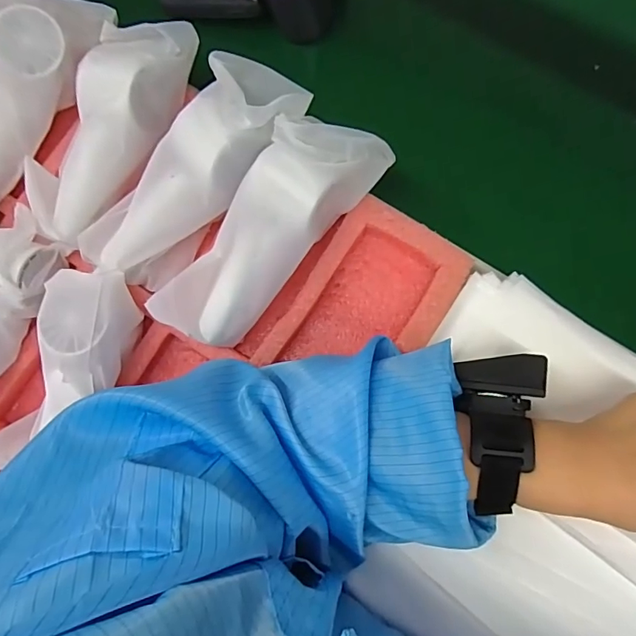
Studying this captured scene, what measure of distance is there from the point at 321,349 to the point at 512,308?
14.8cm

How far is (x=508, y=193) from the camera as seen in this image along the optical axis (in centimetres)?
39.8

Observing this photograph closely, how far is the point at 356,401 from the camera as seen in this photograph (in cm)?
27.6

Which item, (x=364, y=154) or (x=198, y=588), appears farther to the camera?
(x=364, y=154)

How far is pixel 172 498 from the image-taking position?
0.186 m

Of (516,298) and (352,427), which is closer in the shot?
(352,427)

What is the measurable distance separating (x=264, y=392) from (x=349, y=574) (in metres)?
0.141

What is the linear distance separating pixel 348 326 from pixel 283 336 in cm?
5.4

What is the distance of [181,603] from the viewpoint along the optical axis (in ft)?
0.503

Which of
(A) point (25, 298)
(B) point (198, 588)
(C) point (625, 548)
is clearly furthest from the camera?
(A) point (25, 298)

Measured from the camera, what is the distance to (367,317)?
1.207 ft

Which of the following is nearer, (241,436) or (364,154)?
(241,436)

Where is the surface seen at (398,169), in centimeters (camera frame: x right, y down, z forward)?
(7.2, -13.3, 41.3)

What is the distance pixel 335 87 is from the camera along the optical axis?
42.0 cm

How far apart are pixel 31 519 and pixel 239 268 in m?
0.190

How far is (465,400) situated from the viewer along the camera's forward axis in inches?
11.89

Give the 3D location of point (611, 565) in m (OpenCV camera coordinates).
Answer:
(0.193, 0.163, 0.303)

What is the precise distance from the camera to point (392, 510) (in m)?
0.267

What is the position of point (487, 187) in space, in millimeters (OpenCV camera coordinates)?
(148, -114, 403)

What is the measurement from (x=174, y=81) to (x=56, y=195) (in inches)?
5.07

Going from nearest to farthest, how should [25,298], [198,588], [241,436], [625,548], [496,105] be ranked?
1. [198,588]
2. [241,436]
3. [625,548]
4. [25,298]
5. [496,105]

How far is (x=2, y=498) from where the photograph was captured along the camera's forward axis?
22.3cm

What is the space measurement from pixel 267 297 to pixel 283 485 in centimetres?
13.7
